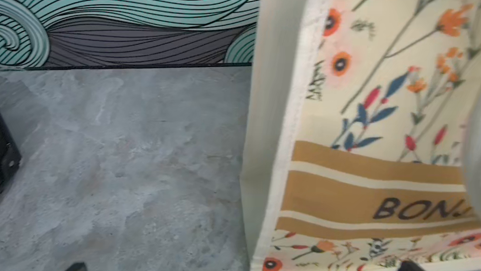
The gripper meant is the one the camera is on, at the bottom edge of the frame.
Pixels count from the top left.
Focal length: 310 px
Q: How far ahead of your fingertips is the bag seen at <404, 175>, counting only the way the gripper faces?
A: 0.112 m or so.
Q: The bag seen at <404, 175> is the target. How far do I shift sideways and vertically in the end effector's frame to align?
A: It's 0.116 m to the right and 0.062 m down in the gripper's frame.
